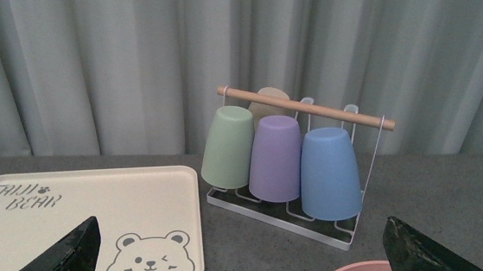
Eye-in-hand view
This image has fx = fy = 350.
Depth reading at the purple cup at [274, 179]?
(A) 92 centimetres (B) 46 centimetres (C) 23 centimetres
(B)
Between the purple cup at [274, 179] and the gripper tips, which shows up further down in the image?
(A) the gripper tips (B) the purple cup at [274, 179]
(A)
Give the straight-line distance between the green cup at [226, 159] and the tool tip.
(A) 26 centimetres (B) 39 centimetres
(B)
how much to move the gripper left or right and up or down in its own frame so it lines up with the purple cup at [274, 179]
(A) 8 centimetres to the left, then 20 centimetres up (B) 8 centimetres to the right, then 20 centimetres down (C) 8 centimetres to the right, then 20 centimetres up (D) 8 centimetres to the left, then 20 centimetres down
(B)
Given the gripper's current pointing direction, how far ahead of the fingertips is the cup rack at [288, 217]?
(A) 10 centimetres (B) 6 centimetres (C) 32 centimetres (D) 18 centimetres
(C)
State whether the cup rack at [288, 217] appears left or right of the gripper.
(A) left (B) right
(B)
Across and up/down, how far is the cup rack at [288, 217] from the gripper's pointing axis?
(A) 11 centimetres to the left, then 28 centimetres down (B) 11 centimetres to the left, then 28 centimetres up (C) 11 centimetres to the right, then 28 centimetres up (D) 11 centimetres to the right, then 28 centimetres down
(D)
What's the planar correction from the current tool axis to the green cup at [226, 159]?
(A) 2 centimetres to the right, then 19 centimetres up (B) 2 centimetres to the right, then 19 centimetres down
(B)
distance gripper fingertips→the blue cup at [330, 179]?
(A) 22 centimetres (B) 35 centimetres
(B)
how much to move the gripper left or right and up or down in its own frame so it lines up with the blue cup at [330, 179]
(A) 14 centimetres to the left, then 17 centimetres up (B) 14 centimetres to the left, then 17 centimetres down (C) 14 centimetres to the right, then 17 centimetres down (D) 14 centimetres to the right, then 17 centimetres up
(C)
